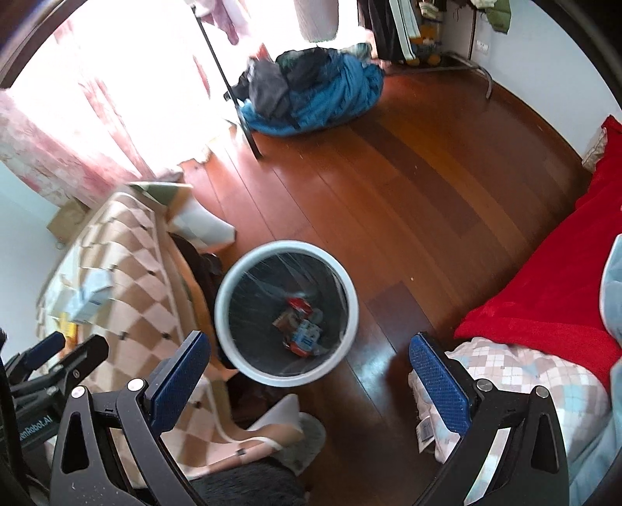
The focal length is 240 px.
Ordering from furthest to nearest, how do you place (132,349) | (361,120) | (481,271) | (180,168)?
(180,168), (361,120), (481,271), (132,349)

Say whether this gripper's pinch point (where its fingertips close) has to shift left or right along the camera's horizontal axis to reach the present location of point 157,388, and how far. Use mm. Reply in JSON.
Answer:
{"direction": "left", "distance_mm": 54}

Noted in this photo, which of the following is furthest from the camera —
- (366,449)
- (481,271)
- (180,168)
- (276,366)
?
(180,168)

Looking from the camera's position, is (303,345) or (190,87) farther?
(190,87)

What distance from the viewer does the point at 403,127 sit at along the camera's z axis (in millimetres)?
837

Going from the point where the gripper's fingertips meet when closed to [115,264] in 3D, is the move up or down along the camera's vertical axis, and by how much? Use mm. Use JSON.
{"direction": "up", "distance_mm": 37}

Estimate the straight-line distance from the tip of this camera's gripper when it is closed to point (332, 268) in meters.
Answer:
0.281

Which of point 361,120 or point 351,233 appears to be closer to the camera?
point 351,233

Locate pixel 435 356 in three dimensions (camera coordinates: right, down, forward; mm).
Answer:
(51, 37, 82)

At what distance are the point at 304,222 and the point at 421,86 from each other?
3.478ft

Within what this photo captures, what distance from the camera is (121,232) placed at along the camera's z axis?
1.105 feet

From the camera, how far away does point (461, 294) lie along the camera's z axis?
58.7 centimetres

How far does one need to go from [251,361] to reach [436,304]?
0.501 metres

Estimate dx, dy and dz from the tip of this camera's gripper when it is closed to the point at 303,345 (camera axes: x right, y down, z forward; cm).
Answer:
(-1.5, 16.7, 45.5)

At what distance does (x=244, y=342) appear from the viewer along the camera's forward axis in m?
0.440

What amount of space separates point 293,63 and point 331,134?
1.122ft

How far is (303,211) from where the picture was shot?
0.779 m

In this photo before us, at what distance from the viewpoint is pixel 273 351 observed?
0.510 meters

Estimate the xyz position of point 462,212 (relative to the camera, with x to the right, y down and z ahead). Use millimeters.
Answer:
(508, -171, 665)

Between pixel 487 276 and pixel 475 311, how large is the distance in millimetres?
197

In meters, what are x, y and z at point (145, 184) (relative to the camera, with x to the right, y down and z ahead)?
(-0.398, -0.194, 0.459)

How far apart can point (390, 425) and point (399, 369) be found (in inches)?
6.44

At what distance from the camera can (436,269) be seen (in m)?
0.627

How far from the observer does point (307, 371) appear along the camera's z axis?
1.218 ft

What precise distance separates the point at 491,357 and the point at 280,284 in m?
0.447

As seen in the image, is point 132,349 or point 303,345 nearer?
point 132,349

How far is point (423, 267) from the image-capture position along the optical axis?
0.638 metres
